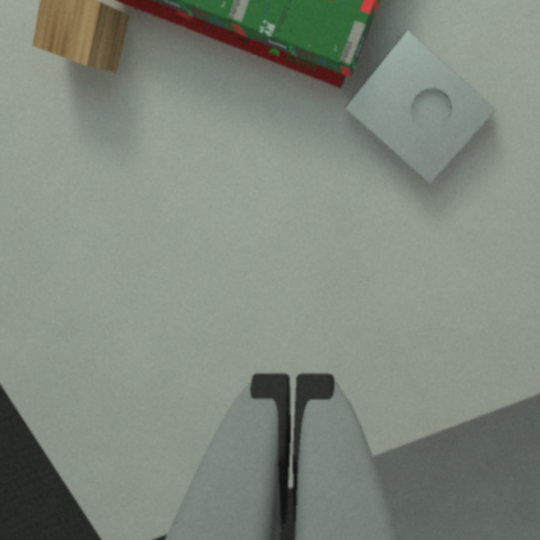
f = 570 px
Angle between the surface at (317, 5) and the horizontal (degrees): 8
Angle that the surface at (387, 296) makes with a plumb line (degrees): 90
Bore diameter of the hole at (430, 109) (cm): 2.2
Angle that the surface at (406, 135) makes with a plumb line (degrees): 90
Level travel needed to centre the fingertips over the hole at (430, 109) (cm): 6.7
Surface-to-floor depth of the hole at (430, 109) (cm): 0.5
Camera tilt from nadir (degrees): 18
